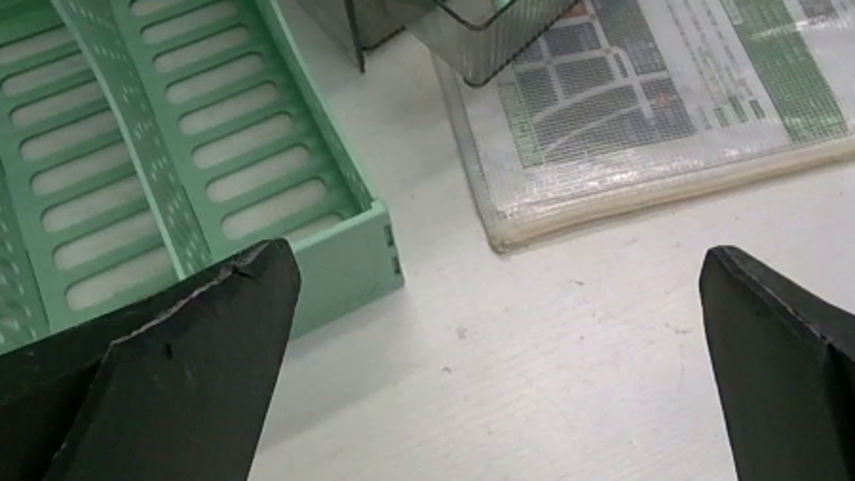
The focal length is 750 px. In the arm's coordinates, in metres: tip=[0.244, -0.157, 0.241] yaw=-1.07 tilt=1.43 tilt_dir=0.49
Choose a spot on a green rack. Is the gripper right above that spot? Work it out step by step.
Green rack: at (132, 126)
Spot straight below the gripper: (471, 464)
Offset right in the image ≈ -0.158 m
Offset up in the image ≈ 0.125 m
Image right, in the arm's axes = (cos(yaw), sin(yaw)) = (cos(-1.07), sin(-1.07)) = (0.480, -0.877)
Image up, in the arm's axes = (-sin(yaw), cos(yaw)) = (0.877, 0.480)
Move = offset right × image right + offset up × image up = -0.158 × (0.480, -0.877) + 0.125 × (0.877, 0.480) = (0.034, 0.199) m
Goal = tip + move = (0.244, -0.157) + (0.034, 0.199) = (0.278, 0.042) m
Length of the move = √(0.034² + 0.199²) = 0.202 m
Lined up (within 0.02 m)? 0.202 ≥ 0.02, so no
